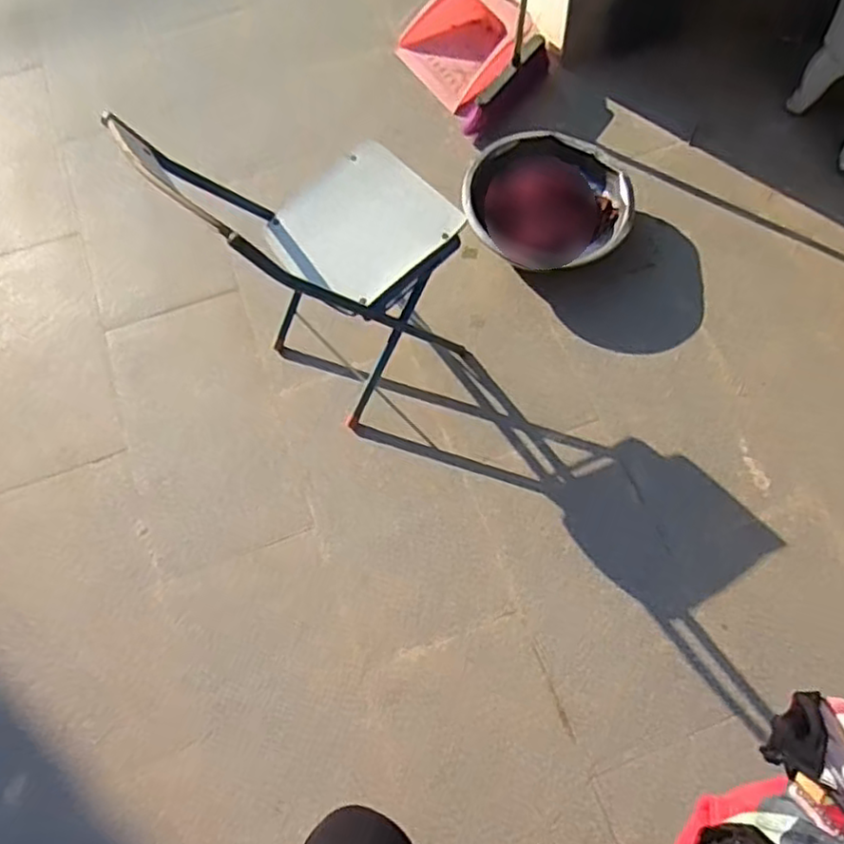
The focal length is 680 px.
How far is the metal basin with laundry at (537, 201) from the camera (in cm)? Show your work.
Endpoints: (461, 203), (635, 203)
Real size ≈ 39.3 cm
Apparent size = 635 - 461 = 174 px
Depth = focal length × real size / apparent size = 680 × 39.3 / 174 = 153.6 cm
